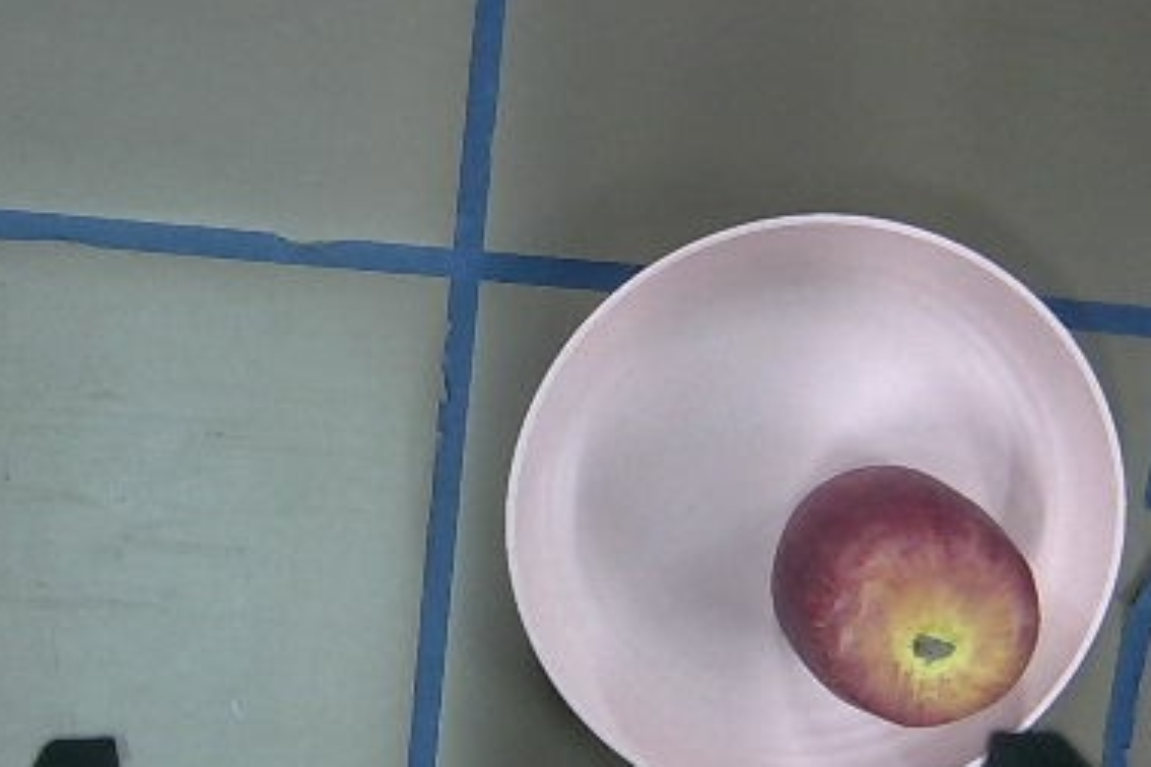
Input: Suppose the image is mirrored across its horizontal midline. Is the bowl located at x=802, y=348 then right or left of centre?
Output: right
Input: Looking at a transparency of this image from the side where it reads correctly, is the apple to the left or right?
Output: right
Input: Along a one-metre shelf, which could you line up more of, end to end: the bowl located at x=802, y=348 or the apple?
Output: the apple
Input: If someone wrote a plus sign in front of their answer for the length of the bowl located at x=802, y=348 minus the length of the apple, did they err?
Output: no
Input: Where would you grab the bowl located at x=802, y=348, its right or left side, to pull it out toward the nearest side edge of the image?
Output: right
